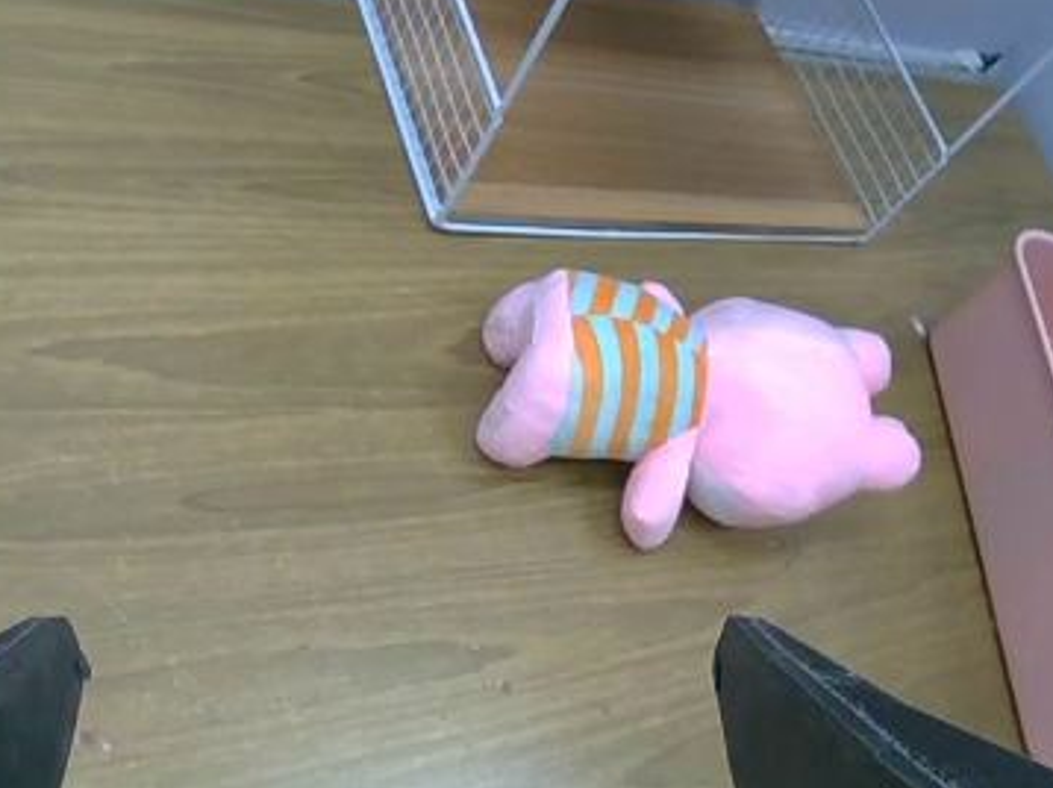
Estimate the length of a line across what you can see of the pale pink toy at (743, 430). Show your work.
Real span ≈ 19.8 cm
Endpoints: (501, 391), (919, 460)
Span in the image = √((919 - 501)² + (460 - 391)²) = 424 px
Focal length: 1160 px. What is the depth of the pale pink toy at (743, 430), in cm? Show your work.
Distance from the camera = focal length · real span / span in the image = 1160 · 19.8 / 424 = 54.2 cm
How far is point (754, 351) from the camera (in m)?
0.511
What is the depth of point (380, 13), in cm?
63.7
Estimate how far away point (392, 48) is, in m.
0.625
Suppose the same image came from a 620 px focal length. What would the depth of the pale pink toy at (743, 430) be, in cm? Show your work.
Distance from the camera = focal length · real span / span in the image = 620 · 19.8 / 424 = 29.0 cm
